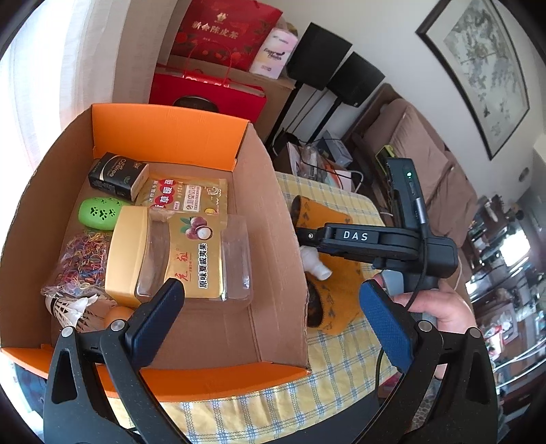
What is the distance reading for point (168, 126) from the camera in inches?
9.45

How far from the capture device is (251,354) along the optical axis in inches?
7.48

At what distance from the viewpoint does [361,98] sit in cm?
76.2

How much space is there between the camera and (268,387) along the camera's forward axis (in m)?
0.102

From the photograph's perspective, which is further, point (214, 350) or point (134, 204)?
point (134, 204)

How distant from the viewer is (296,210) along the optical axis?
1.080 ft

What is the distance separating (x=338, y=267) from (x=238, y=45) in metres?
0.546

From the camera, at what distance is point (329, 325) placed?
0.212 meters

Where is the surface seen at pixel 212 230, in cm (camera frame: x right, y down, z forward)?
(-5.3, 0.9, 18.6)

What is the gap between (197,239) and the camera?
0.572ft

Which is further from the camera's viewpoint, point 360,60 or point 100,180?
point 360,60

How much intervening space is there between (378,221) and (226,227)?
417mm

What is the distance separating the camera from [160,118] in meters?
0.227

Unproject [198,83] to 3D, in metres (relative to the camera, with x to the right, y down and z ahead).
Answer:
(-0.167, -0.314, 0.388)

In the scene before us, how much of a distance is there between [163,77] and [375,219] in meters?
0.602

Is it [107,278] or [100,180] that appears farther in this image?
[100,180]

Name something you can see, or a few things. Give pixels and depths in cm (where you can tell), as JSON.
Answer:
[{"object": "sofa", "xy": [419, 153], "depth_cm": 85.8}, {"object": "green paw-print case", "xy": [99, 213], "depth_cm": 17.4}, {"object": "shuttlecock", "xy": [68, 307]}, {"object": "white cap", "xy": [315, 264]}, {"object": "black carton", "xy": [117, 176], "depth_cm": 20.6}, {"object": "gold-lidded clear jar", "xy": [177, 252]}]

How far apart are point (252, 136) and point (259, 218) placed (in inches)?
4.55
